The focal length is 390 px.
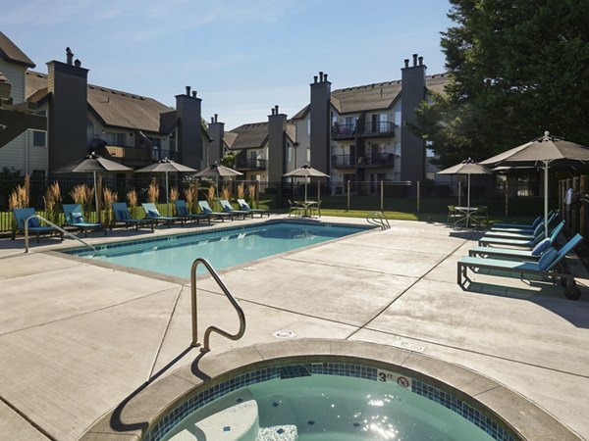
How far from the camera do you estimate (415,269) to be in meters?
8.05

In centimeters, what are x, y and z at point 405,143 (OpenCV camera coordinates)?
(920, -636, 3209)

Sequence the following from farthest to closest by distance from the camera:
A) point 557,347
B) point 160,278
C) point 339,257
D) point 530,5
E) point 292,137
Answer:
point 292,137
point 530,5
point 339,257
point 160,278
point 557,347

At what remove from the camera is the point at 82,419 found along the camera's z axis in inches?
111

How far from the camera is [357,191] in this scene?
109 ft

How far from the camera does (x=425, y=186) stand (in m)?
28.4

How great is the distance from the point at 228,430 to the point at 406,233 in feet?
38.7

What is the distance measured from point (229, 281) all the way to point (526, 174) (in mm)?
25161

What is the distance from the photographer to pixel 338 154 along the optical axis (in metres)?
36.6

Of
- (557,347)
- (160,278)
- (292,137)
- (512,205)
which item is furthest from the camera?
(292,137)

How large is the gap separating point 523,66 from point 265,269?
48.7ft

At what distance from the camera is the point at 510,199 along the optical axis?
23.1m

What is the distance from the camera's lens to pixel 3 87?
405 centimetres

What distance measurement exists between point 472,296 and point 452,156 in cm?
1821

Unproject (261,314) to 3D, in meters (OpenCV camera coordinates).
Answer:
(-0.44, 1.25, 5.19)

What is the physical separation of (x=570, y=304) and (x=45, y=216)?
14.1 meters

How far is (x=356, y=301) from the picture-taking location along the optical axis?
231 inches

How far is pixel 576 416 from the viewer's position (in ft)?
9.57

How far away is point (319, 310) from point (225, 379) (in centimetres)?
215

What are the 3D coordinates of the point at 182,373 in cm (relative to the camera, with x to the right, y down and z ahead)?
(-101, 137, 348)

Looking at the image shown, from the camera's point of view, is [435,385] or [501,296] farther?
[501,296]

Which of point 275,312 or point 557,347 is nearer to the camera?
point 557,347

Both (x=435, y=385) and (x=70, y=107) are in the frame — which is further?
(x=70, y=107)
